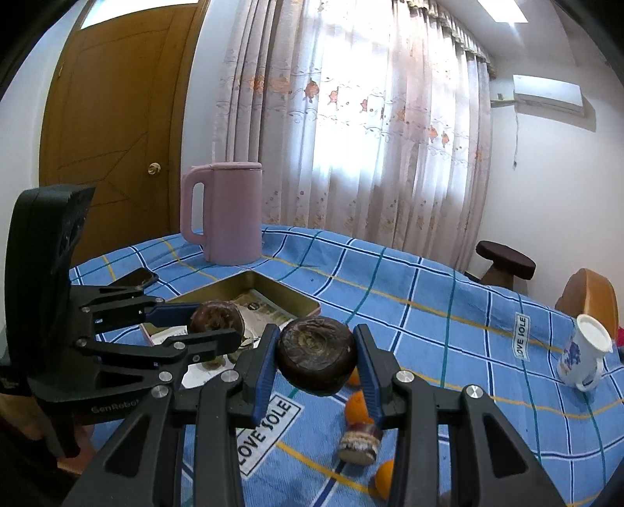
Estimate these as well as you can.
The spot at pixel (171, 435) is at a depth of 5 centimeters.
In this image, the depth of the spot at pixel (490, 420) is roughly 5 centimeters.
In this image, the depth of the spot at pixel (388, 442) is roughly 17 centimeters.
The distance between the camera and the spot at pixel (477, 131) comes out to 154 centimeters.
